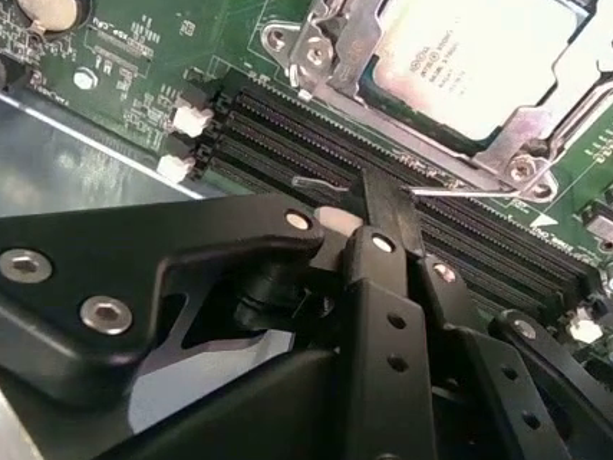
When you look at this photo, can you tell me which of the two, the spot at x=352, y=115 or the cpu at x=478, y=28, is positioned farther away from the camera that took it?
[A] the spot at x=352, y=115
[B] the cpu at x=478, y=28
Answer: A
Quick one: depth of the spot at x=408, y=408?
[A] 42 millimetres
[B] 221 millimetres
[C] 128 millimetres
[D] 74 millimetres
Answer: D
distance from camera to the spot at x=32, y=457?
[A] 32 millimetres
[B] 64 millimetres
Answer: B
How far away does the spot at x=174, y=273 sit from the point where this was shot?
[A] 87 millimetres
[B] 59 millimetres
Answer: A
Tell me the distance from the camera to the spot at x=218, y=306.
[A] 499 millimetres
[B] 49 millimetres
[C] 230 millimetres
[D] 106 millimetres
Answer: D
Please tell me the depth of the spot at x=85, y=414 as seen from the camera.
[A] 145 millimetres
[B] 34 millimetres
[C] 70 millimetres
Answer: C
